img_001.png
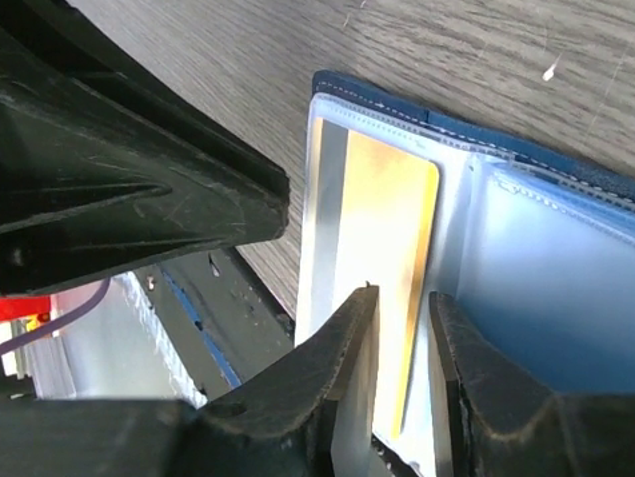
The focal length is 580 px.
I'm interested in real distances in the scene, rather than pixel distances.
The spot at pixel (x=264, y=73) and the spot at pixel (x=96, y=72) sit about 3.0 in from each other.
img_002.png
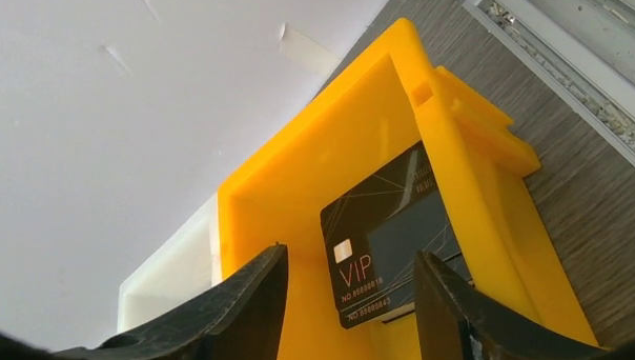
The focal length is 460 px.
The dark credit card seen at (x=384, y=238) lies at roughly 7.7 in from the camera.
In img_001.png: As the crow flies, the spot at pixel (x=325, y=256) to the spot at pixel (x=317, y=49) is 2.7 in.
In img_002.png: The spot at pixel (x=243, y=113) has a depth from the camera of 13.2 in.
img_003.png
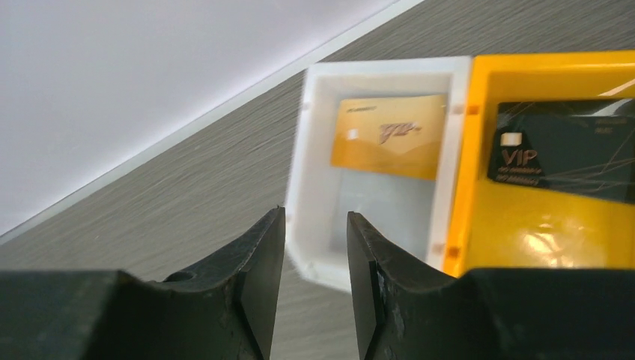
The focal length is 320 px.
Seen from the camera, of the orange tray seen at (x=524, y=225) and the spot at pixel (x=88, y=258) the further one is the spot at pixel (x=88, y=258).
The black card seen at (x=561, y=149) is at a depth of 8.5 in.
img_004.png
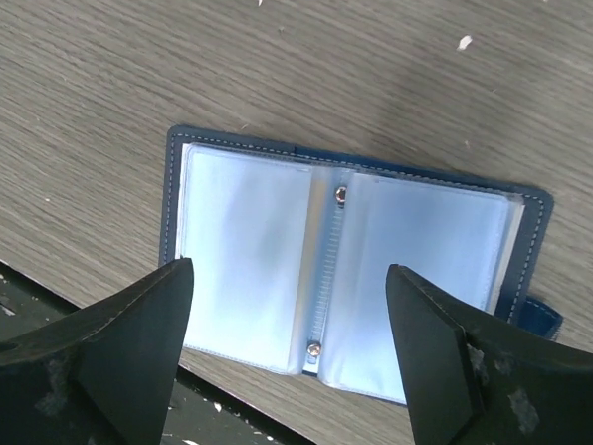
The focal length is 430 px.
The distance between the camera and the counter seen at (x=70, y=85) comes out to 7.7 in.
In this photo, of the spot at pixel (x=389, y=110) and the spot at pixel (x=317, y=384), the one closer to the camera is the spot at pixel (x=389, y=110).
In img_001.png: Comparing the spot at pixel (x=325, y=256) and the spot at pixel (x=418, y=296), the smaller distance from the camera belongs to the spot at pixel (x=418, y=296).
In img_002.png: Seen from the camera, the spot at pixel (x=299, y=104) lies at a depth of 13.4 in.
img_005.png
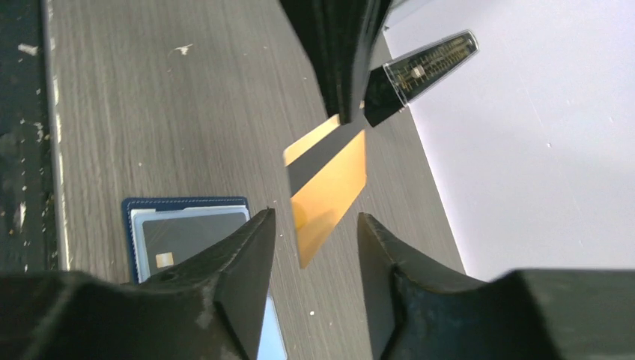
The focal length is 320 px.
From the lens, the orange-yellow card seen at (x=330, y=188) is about 5.9 in away.
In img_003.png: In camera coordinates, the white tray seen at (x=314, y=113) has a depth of 10.2 in.
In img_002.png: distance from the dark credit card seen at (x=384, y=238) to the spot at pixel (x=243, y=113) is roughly 7.0 in
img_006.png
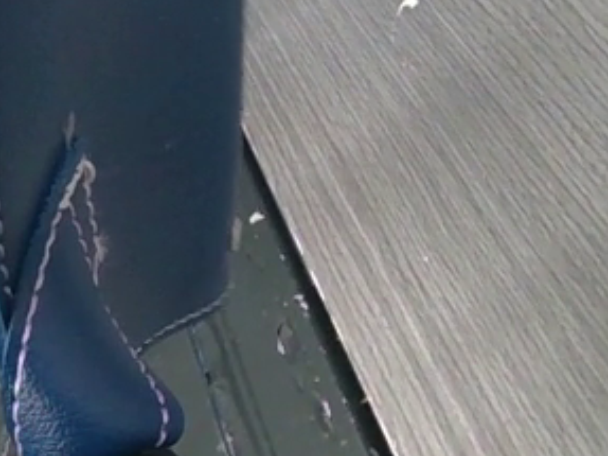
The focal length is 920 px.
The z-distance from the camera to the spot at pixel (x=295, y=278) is 16.6 in.
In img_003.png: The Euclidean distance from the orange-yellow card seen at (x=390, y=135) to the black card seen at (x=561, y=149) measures 4.6 in.
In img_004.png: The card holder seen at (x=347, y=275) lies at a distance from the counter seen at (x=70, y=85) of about 6.0 in.
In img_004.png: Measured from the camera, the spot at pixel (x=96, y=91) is 7.6 in away.
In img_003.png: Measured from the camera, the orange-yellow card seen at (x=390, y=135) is 10.4 in away.
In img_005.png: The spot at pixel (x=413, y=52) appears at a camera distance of 20.5 in.
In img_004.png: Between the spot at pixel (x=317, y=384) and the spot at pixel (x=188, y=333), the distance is 2.6 in.
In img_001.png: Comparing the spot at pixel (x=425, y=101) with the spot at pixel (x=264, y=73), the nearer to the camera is the spot at pixel (x=425, y=101).
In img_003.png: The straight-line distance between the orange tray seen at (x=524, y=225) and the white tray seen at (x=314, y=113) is 7.2 in.
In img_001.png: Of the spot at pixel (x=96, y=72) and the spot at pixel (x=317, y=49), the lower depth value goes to the spot at pixel (x=96, y=72).
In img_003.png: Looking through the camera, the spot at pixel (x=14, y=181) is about 18.2 in away.
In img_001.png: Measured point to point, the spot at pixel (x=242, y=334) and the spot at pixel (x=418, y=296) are 5.9 in apart.
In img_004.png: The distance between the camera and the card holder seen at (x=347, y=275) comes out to 7.0 in.
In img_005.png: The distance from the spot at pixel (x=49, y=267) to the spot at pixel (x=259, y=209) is 6.3 in.
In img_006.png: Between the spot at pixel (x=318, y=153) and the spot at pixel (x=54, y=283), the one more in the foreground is the spot at pixel (x=54, y=283).
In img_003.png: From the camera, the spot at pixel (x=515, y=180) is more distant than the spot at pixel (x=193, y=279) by 6.2 in.
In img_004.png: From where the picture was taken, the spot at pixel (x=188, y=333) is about 7.9 in away.
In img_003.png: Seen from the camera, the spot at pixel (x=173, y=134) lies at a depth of 17.2 in.
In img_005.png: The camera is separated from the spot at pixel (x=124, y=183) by 8.6 in.
